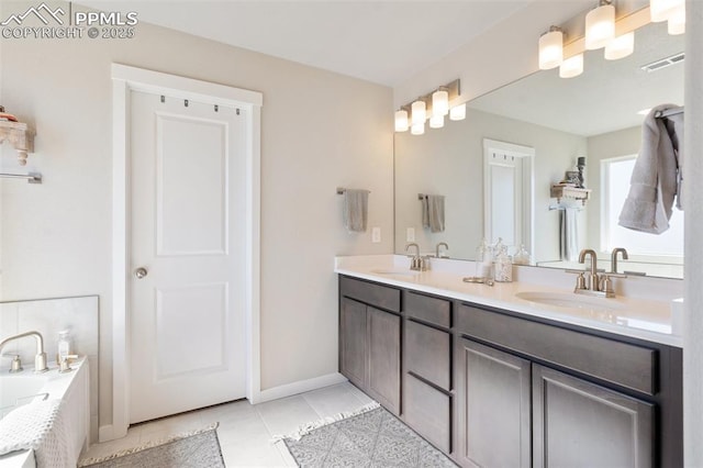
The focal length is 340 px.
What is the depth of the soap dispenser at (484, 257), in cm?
208.0
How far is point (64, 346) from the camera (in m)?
1.750
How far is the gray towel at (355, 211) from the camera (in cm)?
262.7
